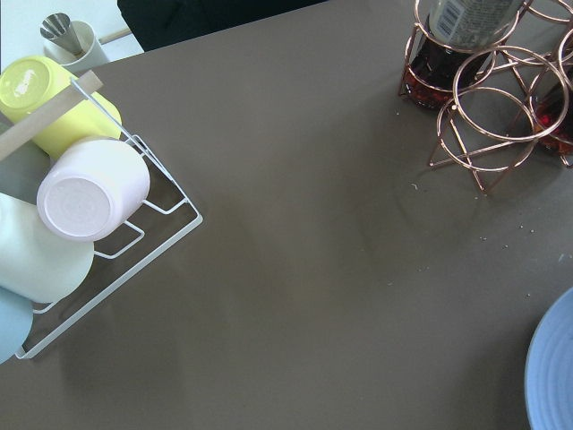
Comparing pixel (322, 91) and pixel (548, 343), the more distant object is pixel (322, 91).
The distance of pixel (57, 298) from pixel (533, 118) is about 0.440 m.
By my estimate, pixel (81, 287) is 0.433 m from the camera.
Measured point to point, pixel (322, 91) and pixel (81, 287) are 0.334 m apart.
The camera's distance to pixel (105, 298) comes out to 0.428 m.
